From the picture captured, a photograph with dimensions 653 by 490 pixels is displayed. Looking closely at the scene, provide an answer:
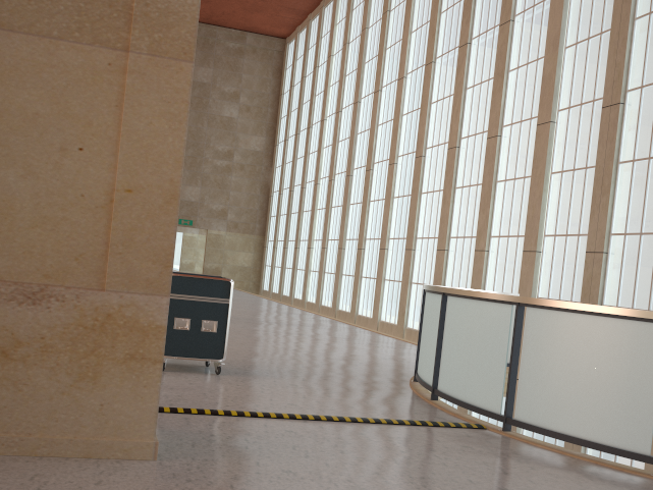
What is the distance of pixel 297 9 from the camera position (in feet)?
183

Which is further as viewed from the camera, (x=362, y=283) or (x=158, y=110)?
(x=362, y=283)

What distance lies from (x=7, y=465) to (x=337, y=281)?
35.9m

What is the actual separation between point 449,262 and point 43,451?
2332cm

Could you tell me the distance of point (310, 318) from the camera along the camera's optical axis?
33.4 meters

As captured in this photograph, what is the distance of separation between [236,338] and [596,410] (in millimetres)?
12549

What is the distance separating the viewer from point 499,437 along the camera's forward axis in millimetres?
10945

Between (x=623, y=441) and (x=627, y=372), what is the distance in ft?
2.52

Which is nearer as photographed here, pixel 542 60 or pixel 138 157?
pixel 138 157

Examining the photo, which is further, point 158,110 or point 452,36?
point 452,36

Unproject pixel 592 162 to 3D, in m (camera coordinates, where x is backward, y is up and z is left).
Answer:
(-21.90, 2.04, -6.55)

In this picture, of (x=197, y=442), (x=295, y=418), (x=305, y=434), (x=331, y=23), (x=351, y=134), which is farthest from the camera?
(x=331, y=23)

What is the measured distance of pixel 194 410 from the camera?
10.7 meters

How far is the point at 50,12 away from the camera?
789 centimetres

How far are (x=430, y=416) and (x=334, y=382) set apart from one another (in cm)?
299

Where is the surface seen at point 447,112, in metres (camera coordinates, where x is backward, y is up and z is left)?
(-31.97, 4.68, -4.30)

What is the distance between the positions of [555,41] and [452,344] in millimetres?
13876

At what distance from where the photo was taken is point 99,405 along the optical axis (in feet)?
26.0

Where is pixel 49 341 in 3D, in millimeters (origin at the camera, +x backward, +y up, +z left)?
(-7835, -827, 2342)

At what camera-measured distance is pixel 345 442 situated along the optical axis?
968 centimetres

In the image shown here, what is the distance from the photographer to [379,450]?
30.8 feet

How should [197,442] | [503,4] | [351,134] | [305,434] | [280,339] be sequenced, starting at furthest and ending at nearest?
[351,134]
[503,4]
[280,339]
[305,434]
[197,442]

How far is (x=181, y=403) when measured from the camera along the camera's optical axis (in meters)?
11.2
